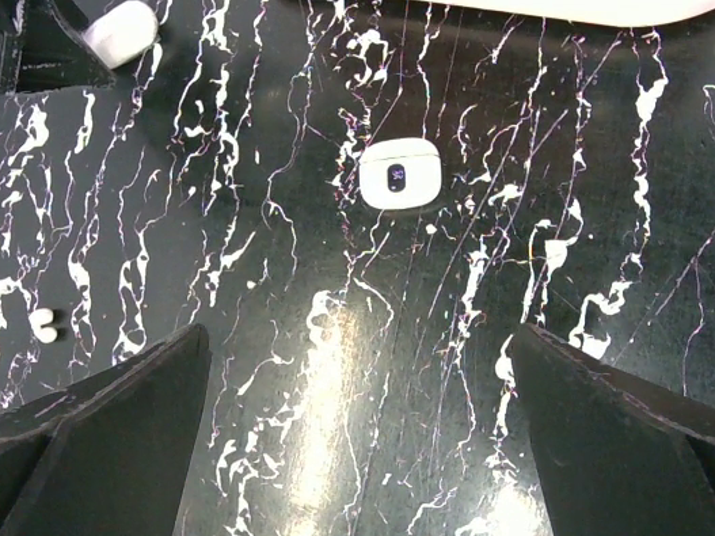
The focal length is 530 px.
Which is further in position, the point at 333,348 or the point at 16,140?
the point at 16,140

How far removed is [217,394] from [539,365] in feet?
1.012

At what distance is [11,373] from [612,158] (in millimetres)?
491

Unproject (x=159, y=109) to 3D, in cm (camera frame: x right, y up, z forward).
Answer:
(-16.0, 12.9, 42.9)

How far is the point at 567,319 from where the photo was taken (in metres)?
0.324

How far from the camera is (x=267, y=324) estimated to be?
1.253 feet

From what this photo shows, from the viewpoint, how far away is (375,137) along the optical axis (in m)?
0.373

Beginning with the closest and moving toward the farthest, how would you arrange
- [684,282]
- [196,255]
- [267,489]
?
1. [684,282]
2. [267,489]
3. [196,255]

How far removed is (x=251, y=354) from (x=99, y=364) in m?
0.134

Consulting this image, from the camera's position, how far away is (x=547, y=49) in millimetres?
344

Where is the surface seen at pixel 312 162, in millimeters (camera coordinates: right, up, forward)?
(-32, 77, 385)

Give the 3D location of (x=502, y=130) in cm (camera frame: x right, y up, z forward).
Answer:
(9.5, 9.0, 34.7)

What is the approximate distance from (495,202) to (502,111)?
0.061 m

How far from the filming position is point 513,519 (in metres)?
0.321

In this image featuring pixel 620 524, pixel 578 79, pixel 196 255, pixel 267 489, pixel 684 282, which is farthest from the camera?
pixel 196 255

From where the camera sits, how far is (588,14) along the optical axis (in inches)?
12.52

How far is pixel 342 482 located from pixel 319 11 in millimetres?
339

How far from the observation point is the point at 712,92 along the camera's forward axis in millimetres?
313

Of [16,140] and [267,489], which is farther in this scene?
[16,140]

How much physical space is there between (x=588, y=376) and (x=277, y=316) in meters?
0.298

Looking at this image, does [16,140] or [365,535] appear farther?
[16,140]

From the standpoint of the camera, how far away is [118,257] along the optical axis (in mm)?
426

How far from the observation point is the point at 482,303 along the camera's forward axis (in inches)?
13.37
